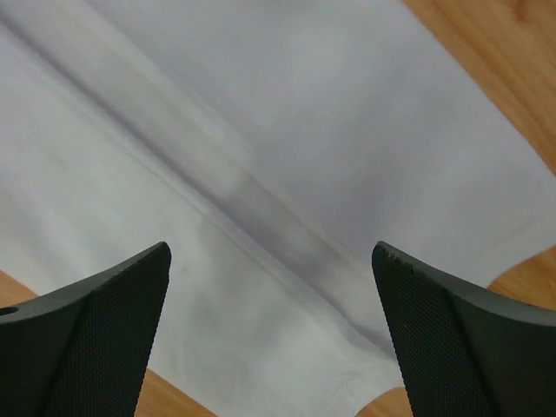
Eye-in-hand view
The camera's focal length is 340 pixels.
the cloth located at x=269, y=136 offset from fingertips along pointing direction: 6.1 centimeters
